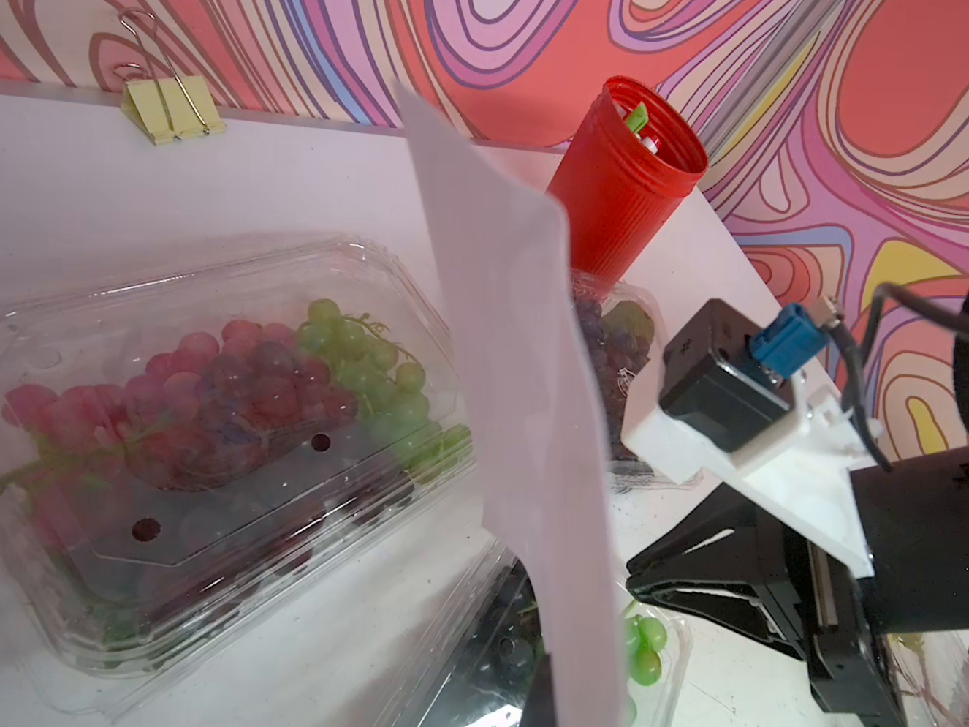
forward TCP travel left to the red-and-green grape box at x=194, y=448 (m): 0.126
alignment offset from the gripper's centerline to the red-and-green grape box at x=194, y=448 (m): left 0.163 and down 0.027
